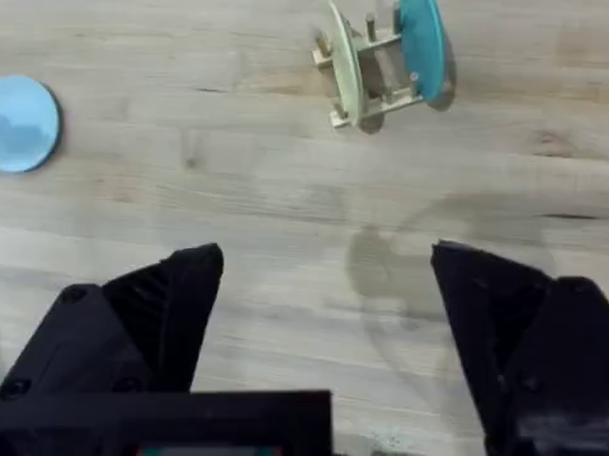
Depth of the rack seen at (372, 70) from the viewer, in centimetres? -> 48.7
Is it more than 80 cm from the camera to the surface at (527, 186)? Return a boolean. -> False
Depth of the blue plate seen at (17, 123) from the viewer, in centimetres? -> 56.9
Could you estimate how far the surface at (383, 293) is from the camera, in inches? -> 19.2
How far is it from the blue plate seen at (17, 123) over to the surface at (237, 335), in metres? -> 0.368
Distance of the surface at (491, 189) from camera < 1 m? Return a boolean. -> True
